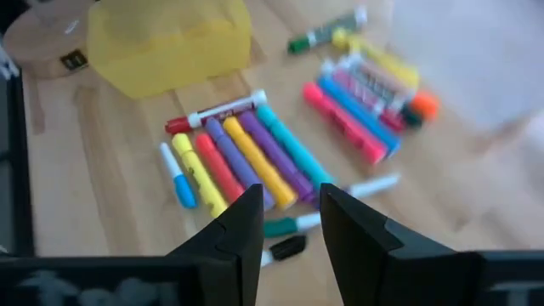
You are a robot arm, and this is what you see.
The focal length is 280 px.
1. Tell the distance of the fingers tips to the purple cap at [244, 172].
0.173 meters
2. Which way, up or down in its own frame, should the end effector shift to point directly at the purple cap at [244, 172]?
down
